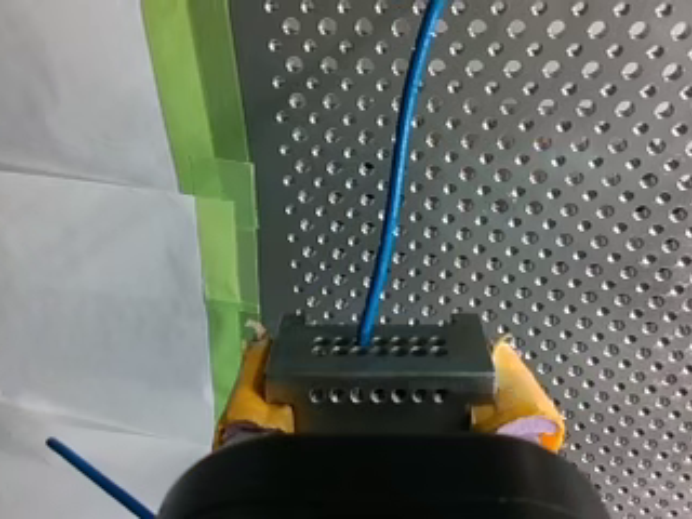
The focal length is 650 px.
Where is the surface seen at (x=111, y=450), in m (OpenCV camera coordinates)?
(-0.209, 0.171, 0.585)

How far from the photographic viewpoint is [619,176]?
1.200 ft

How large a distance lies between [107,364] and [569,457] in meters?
0.370

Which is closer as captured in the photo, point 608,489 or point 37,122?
point 37,122

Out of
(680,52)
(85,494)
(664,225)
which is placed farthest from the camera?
(85,494)

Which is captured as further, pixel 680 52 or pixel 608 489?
pixel 608 489

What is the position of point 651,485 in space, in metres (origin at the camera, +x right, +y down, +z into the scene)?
(0.229, 0.169, 0.478)

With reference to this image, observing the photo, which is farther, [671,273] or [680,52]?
[671,273]

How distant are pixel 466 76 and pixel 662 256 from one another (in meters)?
0.161

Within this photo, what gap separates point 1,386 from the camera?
58.9 cm

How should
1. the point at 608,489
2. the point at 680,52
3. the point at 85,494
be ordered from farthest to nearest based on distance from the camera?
the point at 85,494 → the point at 608,489 → the point at 680,52

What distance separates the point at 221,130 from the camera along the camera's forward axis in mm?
398

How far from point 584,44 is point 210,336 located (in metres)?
0.315

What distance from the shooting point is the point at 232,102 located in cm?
38.8

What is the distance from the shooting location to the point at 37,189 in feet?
1.479

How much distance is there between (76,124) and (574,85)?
29.8cm

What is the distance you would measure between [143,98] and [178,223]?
8.4cm

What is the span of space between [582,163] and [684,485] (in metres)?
0.273

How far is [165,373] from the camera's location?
519 mm

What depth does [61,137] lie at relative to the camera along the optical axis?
1.395 ft

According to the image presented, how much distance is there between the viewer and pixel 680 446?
45.8 centimetres

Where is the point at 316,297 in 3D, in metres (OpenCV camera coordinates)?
(-0.020, 0.026, 0.448)

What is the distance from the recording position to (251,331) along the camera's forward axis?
0.474m
